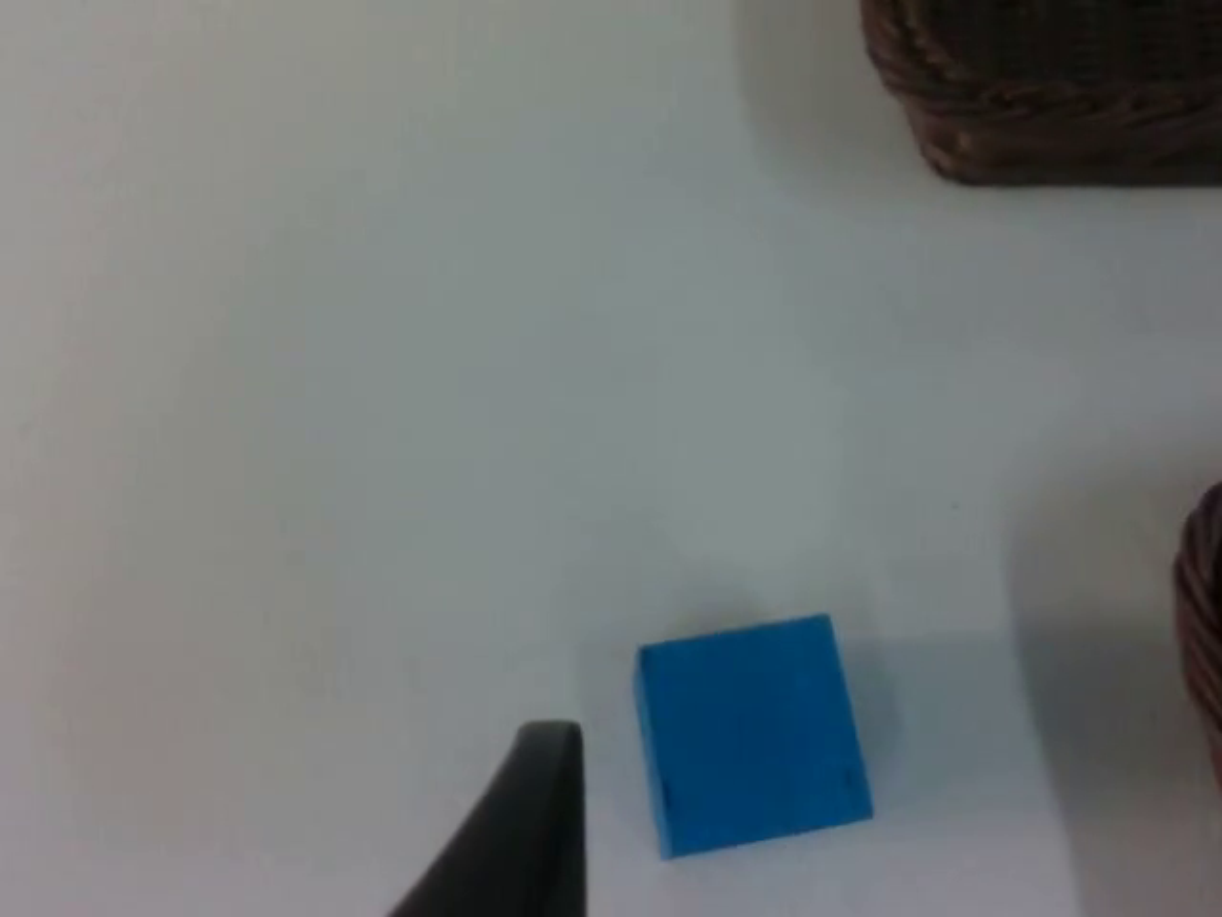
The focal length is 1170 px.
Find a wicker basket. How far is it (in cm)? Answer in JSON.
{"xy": [1020, 90], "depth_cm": 31.7}
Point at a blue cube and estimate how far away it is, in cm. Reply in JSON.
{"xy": [749, 734], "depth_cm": 28.1}
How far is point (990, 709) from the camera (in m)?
0.332
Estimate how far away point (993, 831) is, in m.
0.321
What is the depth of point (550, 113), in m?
0.401
